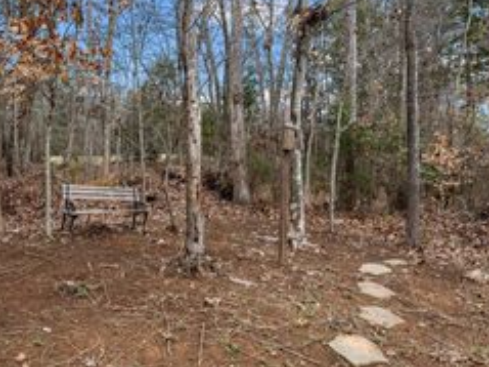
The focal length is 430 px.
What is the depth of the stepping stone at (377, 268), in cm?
436.7
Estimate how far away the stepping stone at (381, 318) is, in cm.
316.0
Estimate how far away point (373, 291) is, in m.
3.728
